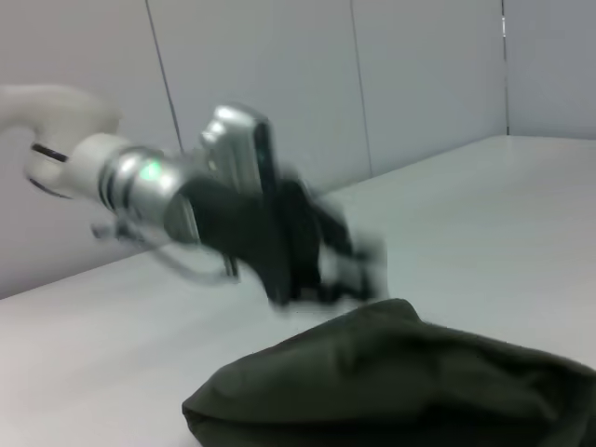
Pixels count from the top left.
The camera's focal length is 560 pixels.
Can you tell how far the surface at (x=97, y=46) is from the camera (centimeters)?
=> around 85.6 cm
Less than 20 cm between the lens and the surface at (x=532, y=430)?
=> no
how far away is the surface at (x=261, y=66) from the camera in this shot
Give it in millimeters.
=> around 1002 mm
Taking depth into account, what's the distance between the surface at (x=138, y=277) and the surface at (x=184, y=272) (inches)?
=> around 3.0 in
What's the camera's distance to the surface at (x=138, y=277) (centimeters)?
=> around 86.6 cm
